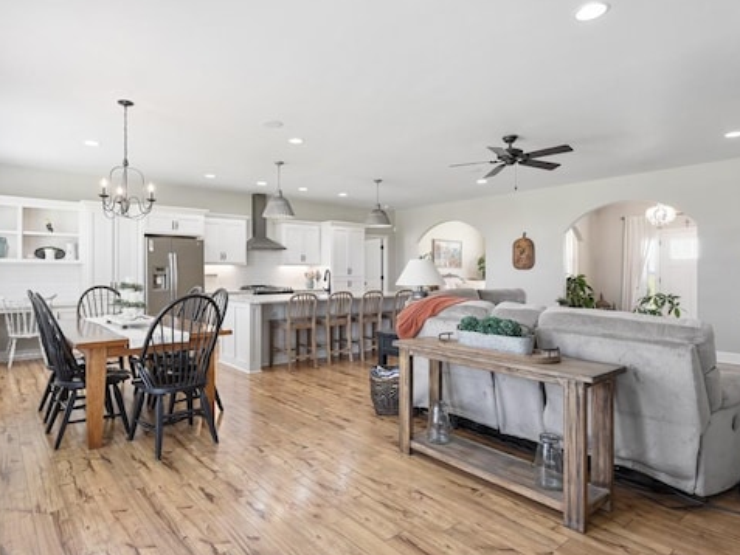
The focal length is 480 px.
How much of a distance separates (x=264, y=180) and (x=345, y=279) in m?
3.04

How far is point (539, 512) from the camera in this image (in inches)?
91.8

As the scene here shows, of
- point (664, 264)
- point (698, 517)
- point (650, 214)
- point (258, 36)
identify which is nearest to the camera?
point (698, 517)

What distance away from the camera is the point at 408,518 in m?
2.24

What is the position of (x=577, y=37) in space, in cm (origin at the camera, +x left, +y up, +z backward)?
(-125, 145, -302)

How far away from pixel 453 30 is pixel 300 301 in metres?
3.73

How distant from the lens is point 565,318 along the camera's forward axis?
2748mm

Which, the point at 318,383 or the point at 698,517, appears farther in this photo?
the point at 318,383

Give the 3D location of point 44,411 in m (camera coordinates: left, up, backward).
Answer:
(2.72, -1.12, -3.76)

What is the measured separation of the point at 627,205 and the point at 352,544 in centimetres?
1004

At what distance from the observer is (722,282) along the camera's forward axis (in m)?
6.55

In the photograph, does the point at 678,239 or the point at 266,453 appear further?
the point at 678,239

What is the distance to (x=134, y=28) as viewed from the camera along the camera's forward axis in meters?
2.69

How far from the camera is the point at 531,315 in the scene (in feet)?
9.64

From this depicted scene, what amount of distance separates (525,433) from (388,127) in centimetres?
310

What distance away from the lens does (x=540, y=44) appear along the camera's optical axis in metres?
3.09

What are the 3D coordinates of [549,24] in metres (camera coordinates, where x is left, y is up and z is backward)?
(-1.02, 1.45, -2.84)

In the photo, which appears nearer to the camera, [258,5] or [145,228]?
[258,5]

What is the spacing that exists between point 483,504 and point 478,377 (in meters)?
0.91

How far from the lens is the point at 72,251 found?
20.5ft

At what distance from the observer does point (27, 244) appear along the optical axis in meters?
6.13

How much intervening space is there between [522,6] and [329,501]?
2.79 metres

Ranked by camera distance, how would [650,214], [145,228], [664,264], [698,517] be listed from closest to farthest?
[698,517], [145,228], [650,214], [664,264]
